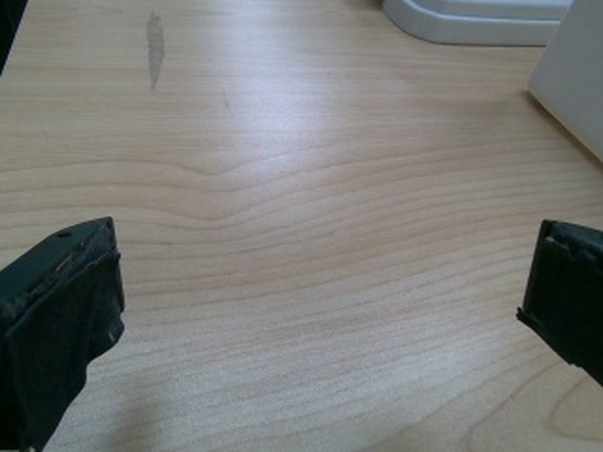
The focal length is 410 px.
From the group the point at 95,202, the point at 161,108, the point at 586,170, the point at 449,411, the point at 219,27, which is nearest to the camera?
the point at 449,411

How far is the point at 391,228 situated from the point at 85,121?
0.14 metres

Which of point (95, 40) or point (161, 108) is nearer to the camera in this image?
point (161, 108)

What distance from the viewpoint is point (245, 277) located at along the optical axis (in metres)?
0.13

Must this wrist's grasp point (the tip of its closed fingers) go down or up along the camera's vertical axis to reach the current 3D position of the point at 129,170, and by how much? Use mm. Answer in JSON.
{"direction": "up", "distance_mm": 29}

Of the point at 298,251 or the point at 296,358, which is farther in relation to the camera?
the point at 298,251

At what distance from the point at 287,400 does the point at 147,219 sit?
77 mm

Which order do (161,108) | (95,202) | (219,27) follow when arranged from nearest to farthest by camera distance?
1. (95,202)
2. (161,108)
3. (219,27)

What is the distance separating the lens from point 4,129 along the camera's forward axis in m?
0.16

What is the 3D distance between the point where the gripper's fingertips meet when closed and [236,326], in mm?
33

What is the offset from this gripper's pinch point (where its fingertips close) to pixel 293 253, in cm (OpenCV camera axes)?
(-0.7, 0.2, 2.9)

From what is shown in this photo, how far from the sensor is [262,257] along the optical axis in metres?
0.14

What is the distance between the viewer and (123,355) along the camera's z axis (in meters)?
0.11

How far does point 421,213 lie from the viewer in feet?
0.55

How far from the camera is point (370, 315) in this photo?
13.1 centimetres

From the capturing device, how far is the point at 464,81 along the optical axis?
0.26m

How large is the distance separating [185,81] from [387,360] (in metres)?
0.16

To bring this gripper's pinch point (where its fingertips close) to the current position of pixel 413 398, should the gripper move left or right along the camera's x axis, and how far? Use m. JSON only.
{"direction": "right", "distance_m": 0.027}

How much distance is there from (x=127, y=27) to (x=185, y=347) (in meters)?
0.21

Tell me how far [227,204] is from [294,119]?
6.8cm

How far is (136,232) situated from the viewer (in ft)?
0.45

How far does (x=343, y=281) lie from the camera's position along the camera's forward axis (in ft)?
0.45

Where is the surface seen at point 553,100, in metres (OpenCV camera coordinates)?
(0.140, -0.070, 0.235)

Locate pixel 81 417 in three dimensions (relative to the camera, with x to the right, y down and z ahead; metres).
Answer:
(-0.054, 0.047, 0.097)

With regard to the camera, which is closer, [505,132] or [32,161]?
[32,161]

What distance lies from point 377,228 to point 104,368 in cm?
10.4

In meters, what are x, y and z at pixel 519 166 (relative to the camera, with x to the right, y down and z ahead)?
(0.106, -0.029, 0.204)
